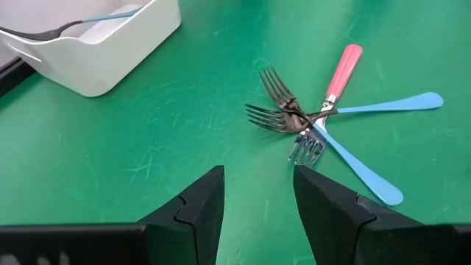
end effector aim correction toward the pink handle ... Right: 123 millimeters, then up: 51 millimeters
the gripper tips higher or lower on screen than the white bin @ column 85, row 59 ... Lower
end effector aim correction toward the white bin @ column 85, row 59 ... Left: 167 millimeters, then up: 45 millimeters
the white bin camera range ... 242 millimeters
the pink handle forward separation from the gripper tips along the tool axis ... 199 millimeters
